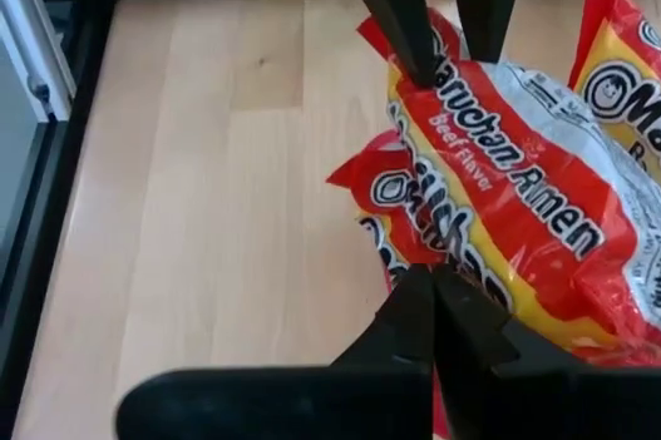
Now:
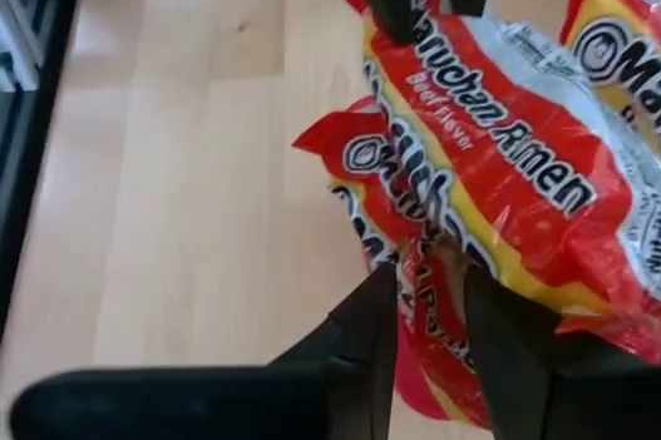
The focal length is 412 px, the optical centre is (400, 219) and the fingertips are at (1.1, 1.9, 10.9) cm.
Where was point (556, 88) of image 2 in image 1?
[569, 135]
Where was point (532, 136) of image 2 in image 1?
[546, 181]
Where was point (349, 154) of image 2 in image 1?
[376, 189]
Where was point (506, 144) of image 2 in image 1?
[522, 187]
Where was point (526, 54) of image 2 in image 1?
[540, 99]
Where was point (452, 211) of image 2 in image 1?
[471, 246]
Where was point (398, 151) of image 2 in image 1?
[421, 187]
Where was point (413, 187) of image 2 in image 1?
[435, 222]
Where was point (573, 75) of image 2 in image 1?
[585, 123]
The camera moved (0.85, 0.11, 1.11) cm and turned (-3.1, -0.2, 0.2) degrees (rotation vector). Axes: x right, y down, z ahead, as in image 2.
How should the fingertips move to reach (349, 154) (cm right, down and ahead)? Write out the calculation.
Match in image 1: (376, 189)
Lens distortion: small
Corrected for the turn = (376, 189) rotated by (3.1, 0.2, -0.2) degrees = (377, 167)
Parallax in x = 377 - 349 = 28 px
Pixels from centre = 377 - 400 = -23 px
Depth = (focal length * move right - pixels from centre * move ahead) / parallax = (412 * 0.85 - (-23) * 1.11) / 28 = (350.2 - (-25.53)) / 28 = 375.73 / 28 = 13.4 cm
Right of the camera = (x - centre x) * depth / focal length = (349 - 400) * 13.4 / 412 = -1.7 cm
Down from the camera = (y - centre y) * depth / focal length = (154 - 219) * 13.4 / 412 = -2.1 cm
From the fingertips = (right, down, depth) - fingertips = (-1.7, -2.1, 13.4) - (1.1, 1.9, 10.9) = (-2.8, -4.0, 2.5) cm
If I closed now, would that point be between the fingertips? no
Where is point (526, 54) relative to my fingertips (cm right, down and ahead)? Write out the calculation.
Match in image 1: (540, 99)
Lens distortion: small
Corrected for the turn = (540, 99) rotated by (3.1, 0.2, -0.2) degrees = (544, 74)
Parallax in y = 74 - 54 = 20 px
Pixels from centre = 74 - 219 = -145 px
Depth = (focal length * move down - pixels from centre * move ahead) / parallax = (412 * 0.11 - (-145) * 1.11) / 20 = (45.32 - (-160.95)) / 20 = 206.27 / 20 = 10.3 cm
Right of the camera = (x - centre x) * depth / focal length = (526 - 400) * 10.3 / 412 = 3.2 cm
Down from the camera = (y - centre y) * depth / focal length = (54 - 219) * 10.3 / 412 = -4.1 cm
From the fingertips = (right, down, depth) - fingertips = (3.2, -4.1, 10.3) - (1.1, 1.9, 10.9) = (2.1, -6.0, -0.6) cm
If I closed now, would that point be between the fingertips? no
